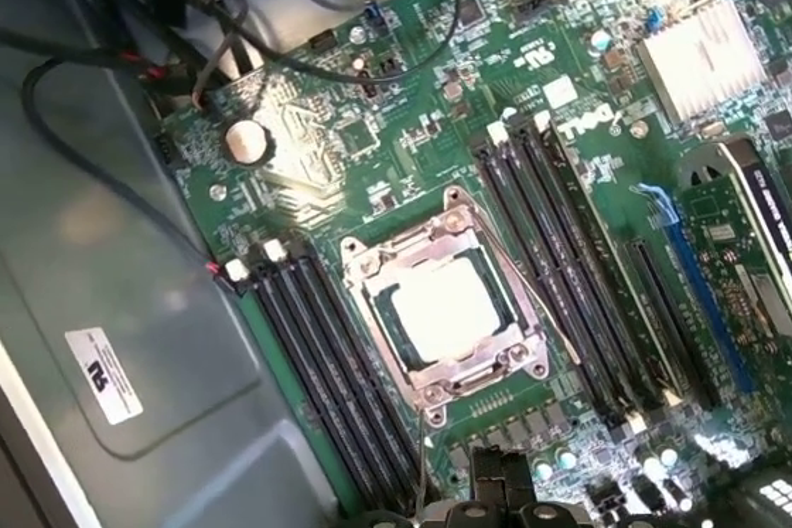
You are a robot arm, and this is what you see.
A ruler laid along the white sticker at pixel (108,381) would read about 3.0 centimeters.
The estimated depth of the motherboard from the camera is 25.8 centimeters.
